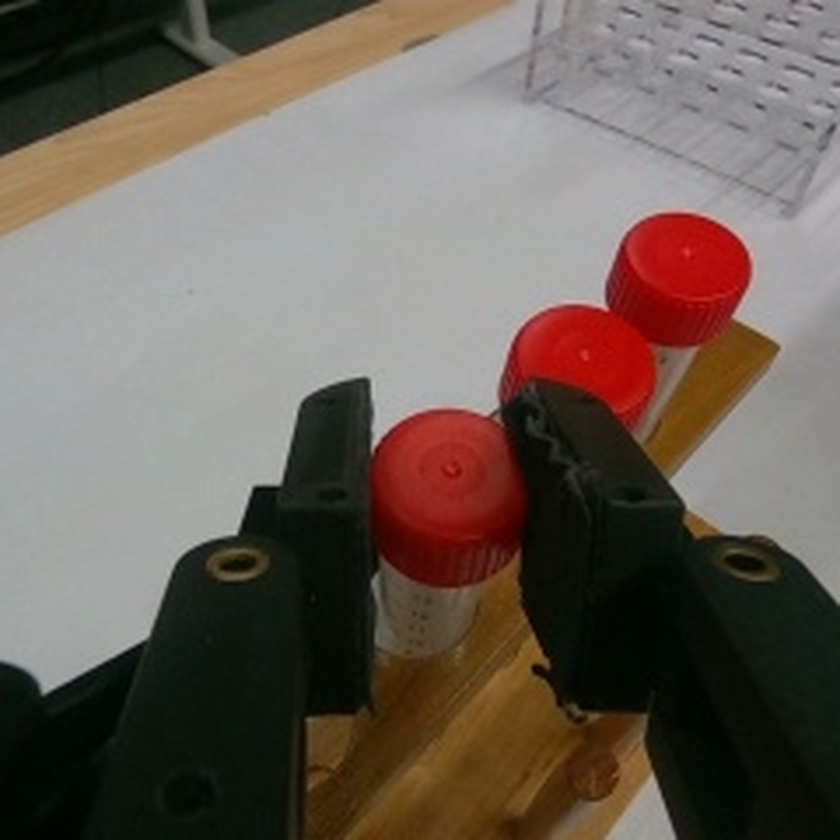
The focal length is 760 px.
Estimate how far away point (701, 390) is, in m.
0.163
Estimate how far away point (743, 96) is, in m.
0.332
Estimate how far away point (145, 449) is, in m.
0.262
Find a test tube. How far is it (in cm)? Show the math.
Position in the image: (680, 271)
Endpoints: (609, 283), (702, 346)
Size in pixels = √((702 - 609)² + (346 - 283)²) = 112 px
Physical size ≈ 1.8 cm
Depth = focal length · physical size / size in pixels = 760 · 1.8 / 112 = 12.2 cm
